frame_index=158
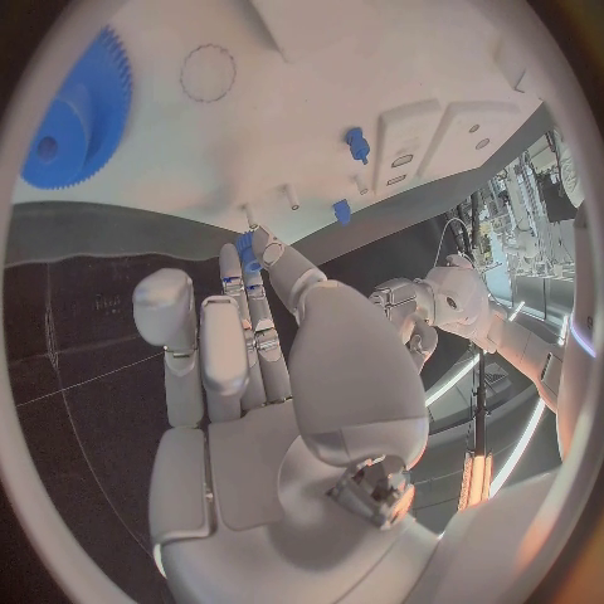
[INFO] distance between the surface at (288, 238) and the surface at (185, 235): 7in
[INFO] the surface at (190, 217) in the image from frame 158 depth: 5in
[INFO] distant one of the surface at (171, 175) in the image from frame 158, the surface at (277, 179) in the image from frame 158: The surface at (277, 179) in the image from frame 158
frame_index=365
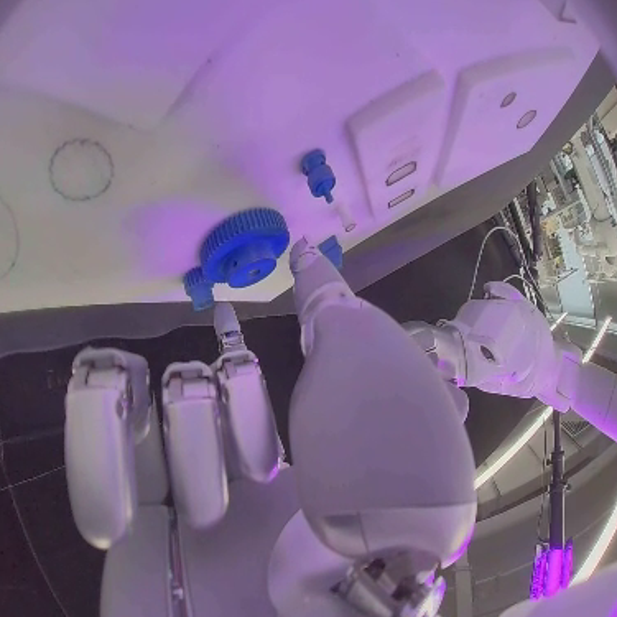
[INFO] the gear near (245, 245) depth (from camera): 5in
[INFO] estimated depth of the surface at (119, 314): 5in
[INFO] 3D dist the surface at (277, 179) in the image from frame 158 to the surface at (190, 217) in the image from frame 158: 3in
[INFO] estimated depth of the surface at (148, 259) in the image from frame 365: 4in
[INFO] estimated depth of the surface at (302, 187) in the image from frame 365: 5in
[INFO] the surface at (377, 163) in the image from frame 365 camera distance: 5in
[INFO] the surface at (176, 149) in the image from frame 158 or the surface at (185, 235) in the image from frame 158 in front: The surface at (176, 149) in the image from frame 158
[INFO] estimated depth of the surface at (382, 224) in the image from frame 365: 9in
